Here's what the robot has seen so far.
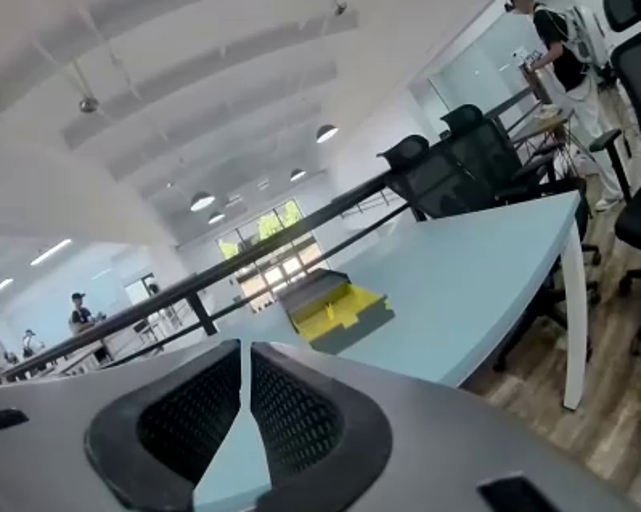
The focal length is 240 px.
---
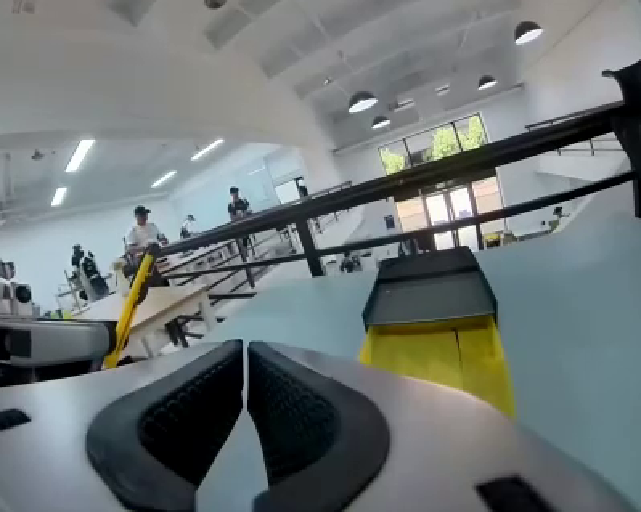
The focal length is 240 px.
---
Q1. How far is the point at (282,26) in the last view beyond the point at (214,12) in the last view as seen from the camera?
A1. 0.71m.

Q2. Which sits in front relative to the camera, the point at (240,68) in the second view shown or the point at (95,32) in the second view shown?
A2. The point at (95,32) in the second view shown.

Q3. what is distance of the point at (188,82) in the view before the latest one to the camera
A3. 2.56m.

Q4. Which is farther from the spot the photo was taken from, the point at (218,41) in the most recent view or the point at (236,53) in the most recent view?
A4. The point at (236,53) in the most recent view.

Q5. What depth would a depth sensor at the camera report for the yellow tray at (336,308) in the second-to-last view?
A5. 0.69m.

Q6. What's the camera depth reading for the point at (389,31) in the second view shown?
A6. 3.37m.

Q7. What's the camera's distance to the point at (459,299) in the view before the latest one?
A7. 0.50m.

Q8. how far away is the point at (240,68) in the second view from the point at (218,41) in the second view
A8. 0.69m.

